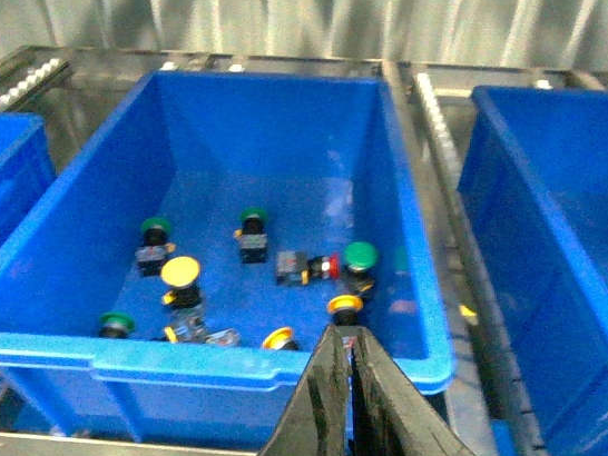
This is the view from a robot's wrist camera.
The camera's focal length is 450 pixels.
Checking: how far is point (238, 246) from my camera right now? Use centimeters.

Approximately 60.4 cm.

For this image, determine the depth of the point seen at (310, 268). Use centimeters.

Approximately 56.6 cm.

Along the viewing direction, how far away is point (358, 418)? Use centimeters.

Approximately 8.5 cm.

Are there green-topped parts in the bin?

Yes, several parts in the bin have green tops.

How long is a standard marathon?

About 42.2 kilometers

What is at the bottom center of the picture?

A dark gripper

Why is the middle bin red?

The middle bin isn't red; it's blue.

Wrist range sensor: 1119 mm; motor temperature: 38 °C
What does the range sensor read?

1119 mm

